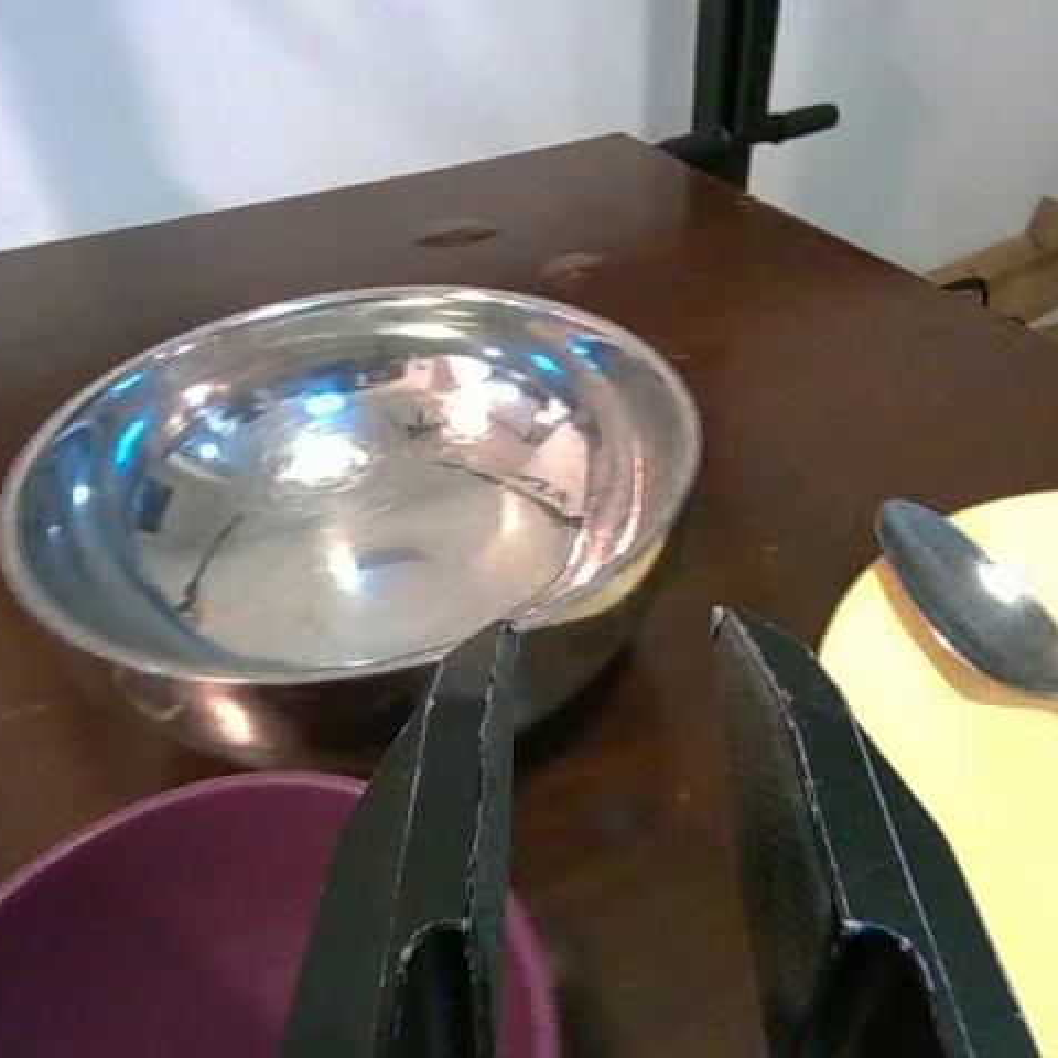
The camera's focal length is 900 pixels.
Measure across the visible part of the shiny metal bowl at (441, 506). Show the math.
True size ~ 16.8 cm
Endpoints: (6, 576), (696, 466)
Apparent size = sqrt((696 - 6)**2 + (576 - 466)**2) = 699 px
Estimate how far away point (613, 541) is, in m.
0.25
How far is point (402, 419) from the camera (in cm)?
29.8
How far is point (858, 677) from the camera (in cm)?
24.2
